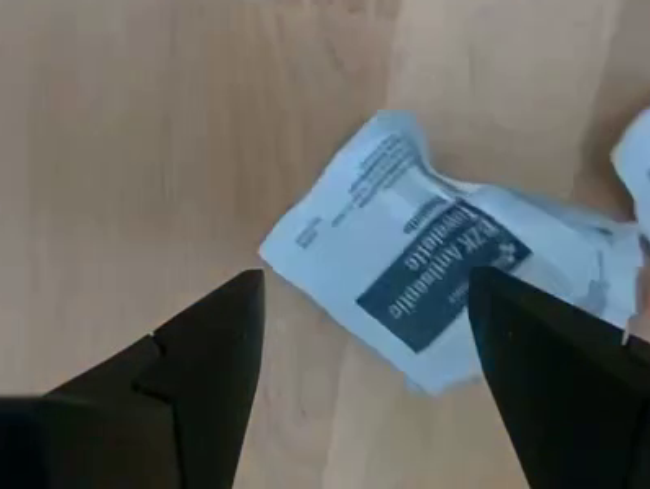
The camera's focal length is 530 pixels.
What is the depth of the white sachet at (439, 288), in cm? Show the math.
True size ≈ 4.6 cm
Opposite edges: (385, 356), (517, 193)
Apparent size = √((517 − 385)² + (356 − 193)²) = 210 px
Distance = focal length × true size ÷ apparent size = 530 × 4.6 ÷ 210 = 11.6 cm
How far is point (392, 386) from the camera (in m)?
0.129
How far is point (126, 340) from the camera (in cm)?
12.4
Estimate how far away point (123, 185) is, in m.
0.114
